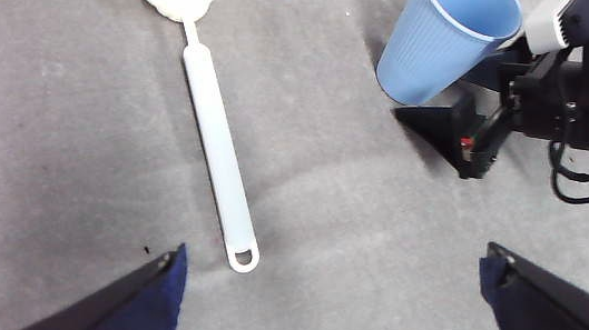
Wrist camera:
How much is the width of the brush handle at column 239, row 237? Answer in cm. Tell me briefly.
Approximately 1.8 cm.
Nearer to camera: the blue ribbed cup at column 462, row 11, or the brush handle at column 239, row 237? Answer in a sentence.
The brush handle is the nearer one.
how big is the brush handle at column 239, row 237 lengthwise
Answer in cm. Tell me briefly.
Estimated 16.8 cm.
